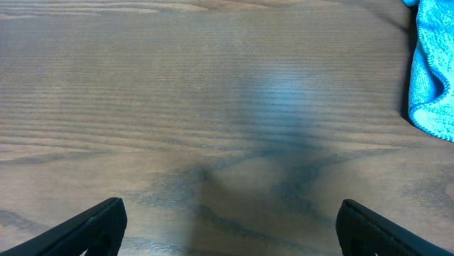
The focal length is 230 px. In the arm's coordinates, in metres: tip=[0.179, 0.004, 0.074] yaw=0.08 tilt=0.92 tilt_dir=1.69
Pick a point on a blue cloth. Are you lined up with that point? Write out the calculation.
Blue cloth: pixel (430, 99)
Going straight down, the gripper lands at: (231, 224)
Error right in the picture ≈ 0.175 m
Error up in the picture ≈ 0.101 m
Picture right, in the arm's axes = (cos(yaw), sin(yaw)) = (cos(0.08), sin(0.08)) = (0.997, 0.080)
Picture up, in the arm's axes = (-sin(yaw), cos(yaw)) = (-0.080, 0.997)
Move = error right × picture right + error up × picture up = 0.175 × (0.997, 0.080) + 0.101 × (-0.080, 0.997) = (0.166, 0.115) m
Goal = tip + move = (0.179, 0.004) + (0.166, 0.115) = (0.345, 0.119) m
Distance to move = √(0.166² + 0.115²) = 0.202 m
Lined up (within 0.02 m)? 0.202 ≥ 0.02, so no
